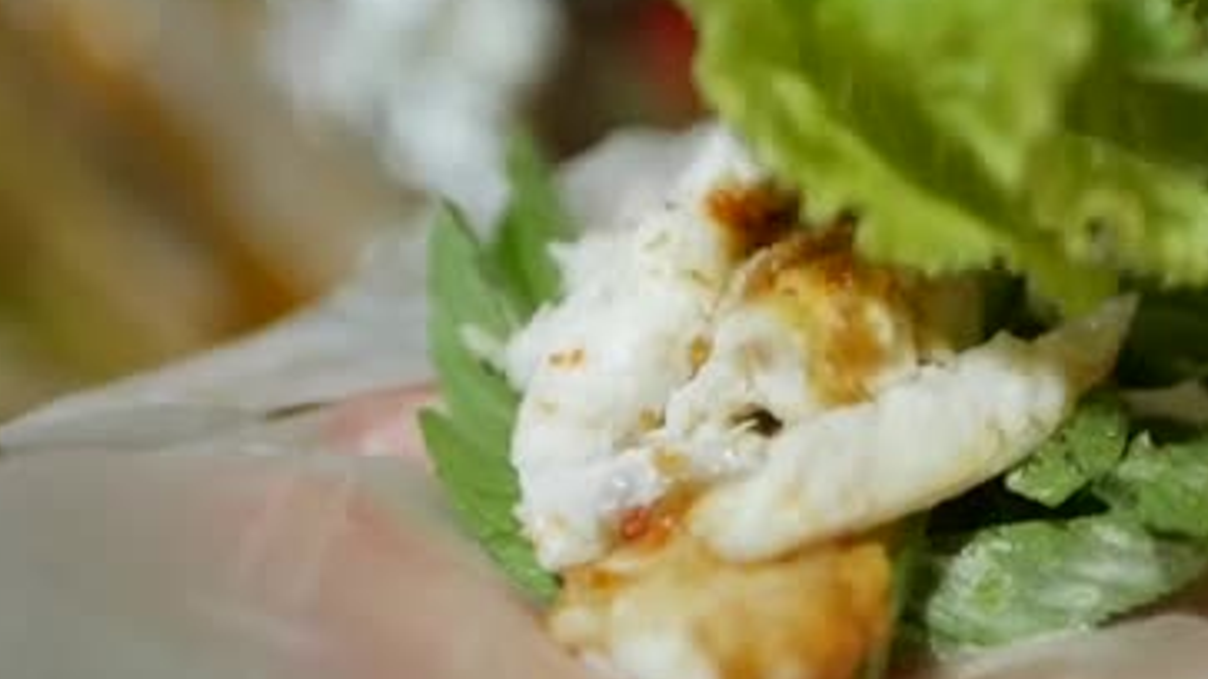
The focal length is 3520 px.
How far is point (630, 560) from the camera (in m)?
0.294
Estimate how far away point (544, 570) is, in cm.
30.5
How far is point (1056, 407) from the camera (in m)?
0.303
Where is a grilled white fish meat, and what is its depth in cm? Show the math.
Position in the image: (753, 444)
Endpoints: (587, 657), (893, 271)
Apparent span = √((893 - 587)² + (657 - 271)²) = 493 px
True span ≈ 4.2 cm
Depth = focal length · true span / apparent span = 3520 · 4.2 / 493 = 30.0 cm
